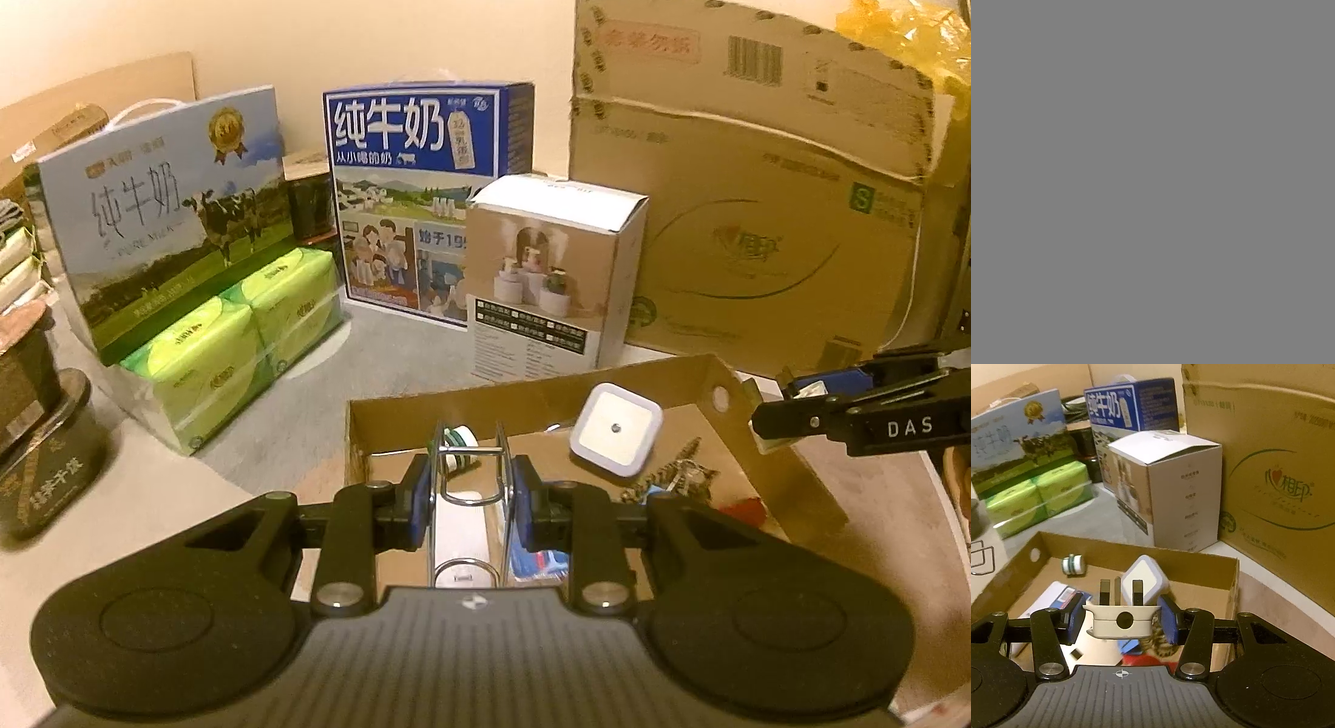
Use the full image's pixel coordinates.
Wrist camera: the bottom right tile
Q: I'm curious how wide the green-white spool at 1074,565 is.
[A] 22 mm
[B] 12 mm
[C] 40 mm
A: [C] 40 mm
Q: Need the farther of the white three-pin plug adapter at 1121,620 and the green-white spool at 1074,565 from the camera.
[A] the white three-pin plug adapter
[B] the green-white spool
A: [B] the green-white spool
